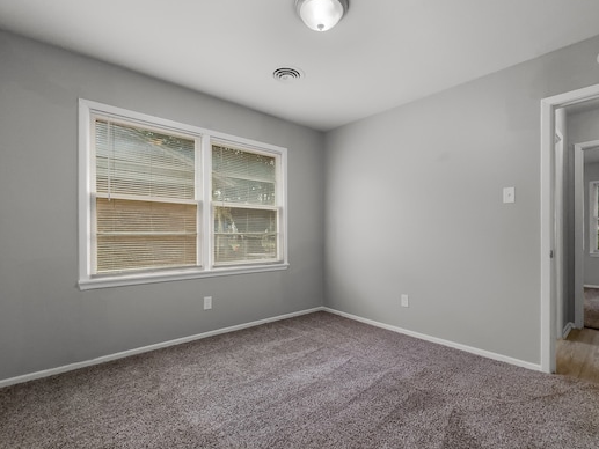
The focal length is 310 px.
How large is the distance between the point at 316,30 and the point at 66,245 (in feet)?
8.05

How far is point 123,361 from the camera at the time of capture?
2.63m

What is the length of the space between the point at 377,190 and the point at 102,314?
2.99 meters

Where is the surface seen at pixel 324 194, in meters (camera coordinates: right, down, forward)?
(0.37, -0.40, 4.34)

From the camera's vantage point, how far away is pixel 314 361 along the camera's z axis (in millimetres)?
2605

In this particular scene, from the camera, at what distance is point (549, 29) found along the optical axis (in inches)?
84.3

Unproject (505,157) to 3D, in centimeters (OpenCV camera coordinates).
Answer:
(177, -56, 262)

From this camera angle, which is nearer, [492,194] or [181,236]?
[492,194]

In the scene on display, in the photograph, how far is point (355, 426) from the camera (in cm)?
169

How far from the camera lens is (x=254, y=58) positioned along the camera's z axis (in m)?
2.62

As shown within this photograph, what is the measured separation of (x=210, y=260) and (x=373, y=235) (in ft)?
6.16

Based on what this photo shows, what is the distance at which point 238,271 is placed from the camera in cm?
350

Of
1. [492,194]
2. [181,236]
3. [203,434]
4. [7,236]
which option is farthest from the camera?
[181,236]

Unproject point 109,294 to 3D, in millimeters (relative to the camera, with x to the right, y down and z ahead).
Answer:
(-1591, 596, 2666)

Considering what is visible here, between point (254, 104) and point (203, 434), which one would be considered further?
point (254, 104)

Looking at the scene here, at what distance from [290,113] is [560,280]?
11.3ft

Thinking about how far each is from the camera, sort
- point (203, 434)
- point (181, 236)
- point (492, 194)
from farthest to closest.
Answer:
point (181, 236) > point (492, 194) > point (203, 434)

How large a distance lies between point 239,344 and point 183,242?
1158 millimetres

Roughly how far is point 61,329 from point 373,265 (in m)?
2.99

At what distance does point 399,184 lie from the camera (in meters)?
3.44

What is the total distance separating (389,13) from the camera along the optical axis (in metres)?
2.06

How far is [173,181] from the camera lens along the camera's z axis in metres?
3.12

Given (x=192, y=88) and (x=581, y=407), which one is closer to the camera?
(x=581, y=407)
